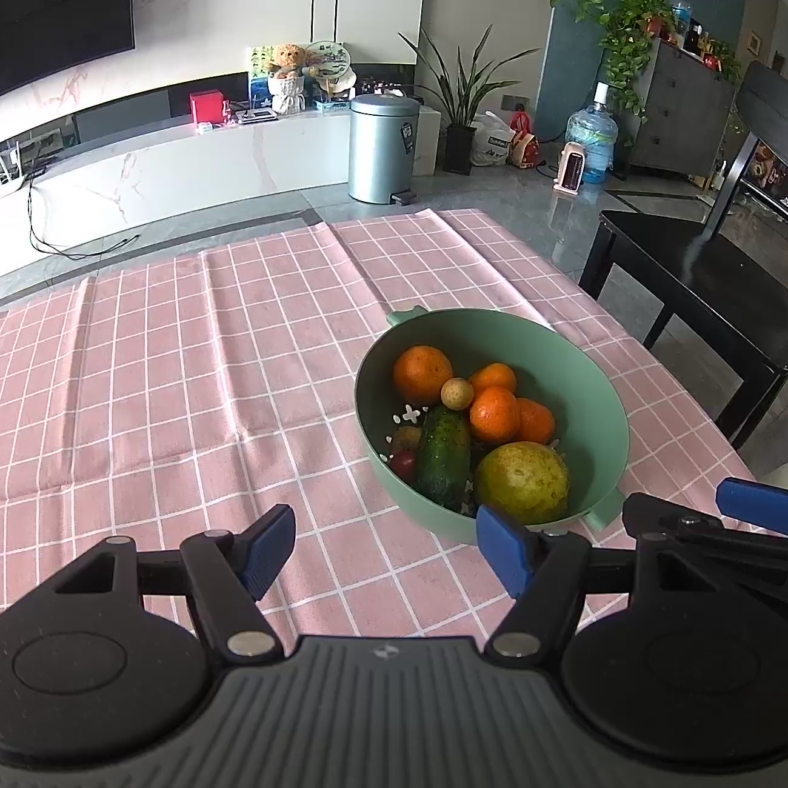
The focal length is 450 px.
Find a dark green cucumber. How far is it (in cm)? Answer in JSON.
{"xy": [442, 471], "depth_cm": 26.8}
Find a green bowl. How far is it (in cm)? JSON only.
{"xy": [556, 376], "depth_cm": 36.8}
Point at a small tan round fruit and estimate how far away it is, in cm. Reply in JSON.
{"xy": [455, 392], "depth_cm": 32.5}
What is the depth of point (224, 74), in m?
1.374
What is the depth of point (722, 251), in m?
0.702
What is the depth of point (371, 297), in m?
0.501
